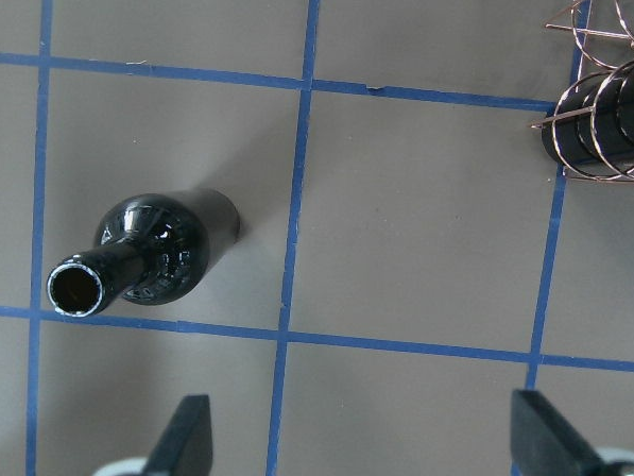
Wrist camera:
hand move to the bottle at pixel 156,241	left: 109 millimetres; up: 35 millimetres; forward: 133 millimetres
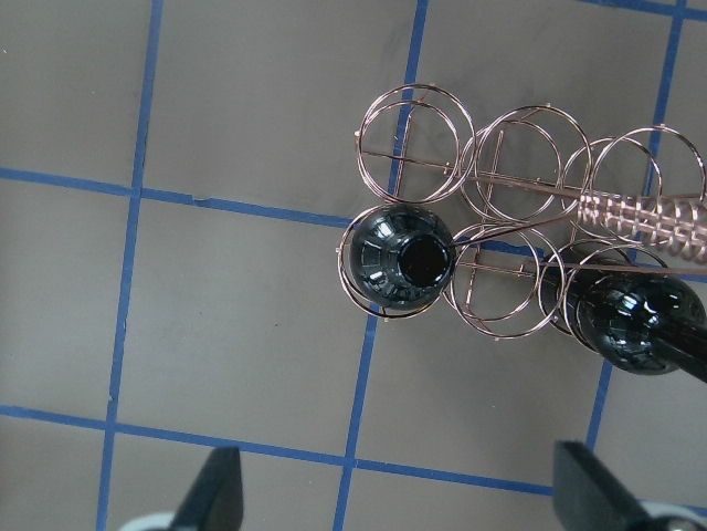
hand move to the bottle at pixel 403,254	right: 10 millimetres; up: 56 millimetres; forward: 88 millimetres
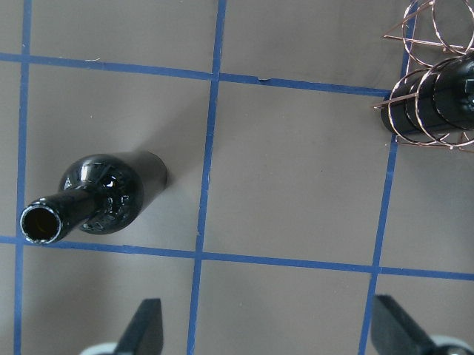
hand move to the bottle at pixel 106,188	left: 120 millimetres; up: 38 millimetres; forward: 122 millimetres
